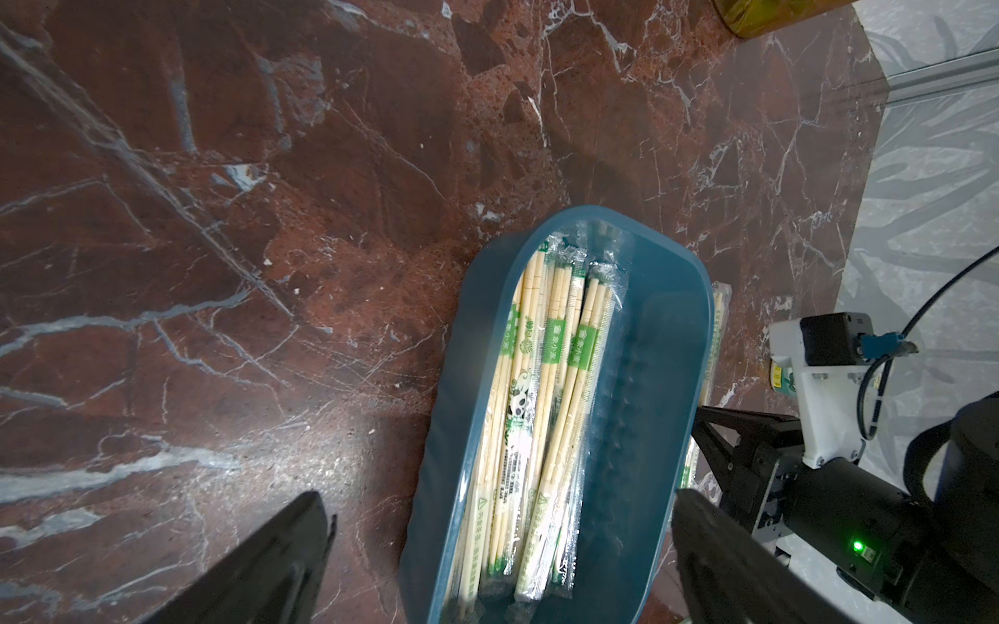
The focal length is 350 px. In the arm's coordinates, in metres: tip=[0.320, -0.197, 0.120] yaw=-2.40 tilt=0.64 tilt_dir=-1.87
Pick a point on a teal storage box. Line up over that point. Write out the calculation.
Teal storage box: at (664, 347)
Going straight down, the gripper lands at: (386, 383)
Offset right in the picture ≈ 0.178 m
Offset up in the picture ≈ 0.003 m
Picture right, in the arm's axes = (cos(yaw), sin(yaw)) = (cos(-2.40), sin(-2.40)) = (-0.737, -0.675)
Picture up, in the arm's axes = (-sin(yaw), cos(yaw)) = (0.675, -0.737)
Move = offset right × picture right + offset up × picture up = 0.178 × (-0.737, -0.675) + 0.003 × (0.675, -0.737) = (-0.129, -0.122) m
Goal = tip + move = (0.320, -0.197) + (-0.129, -0.122) = (0.191, -0.319) m
Distance to move = √((-0.129)² + (-0.122)²) = 0.178 m
Already lined up (within 0.02 m)? 0.178 ≥ 0.02, so no
